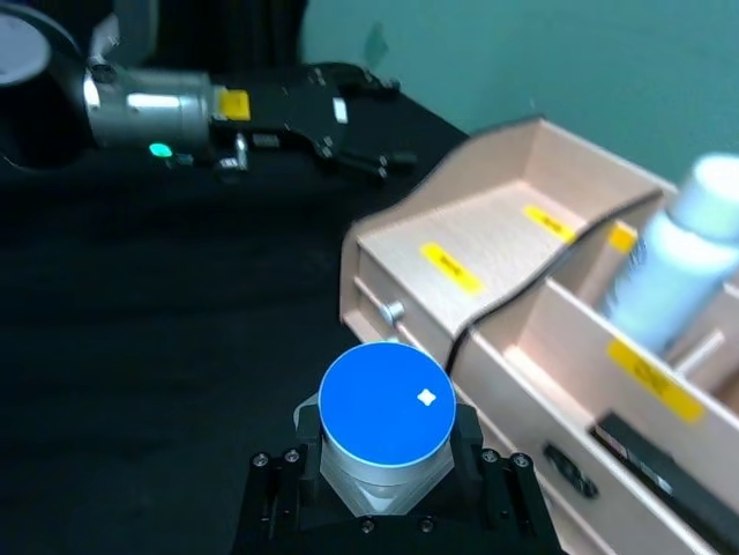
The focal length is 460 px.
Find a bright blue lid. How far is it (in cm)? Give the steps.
Location: (387, 402)
Edges: (319, 405), (455, 405)
Span in pixels = 455 − 319 = 136 px
Physical span ≈ 4.6 cm
Depth = focal length × physical span ÷ span in pixels = 460 × 4.6 ÷ 136 = 15.6 cm
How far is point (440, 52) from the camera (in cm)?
65.0
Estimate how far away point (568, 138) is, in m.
0.343
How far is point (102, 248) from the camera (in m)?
0.412
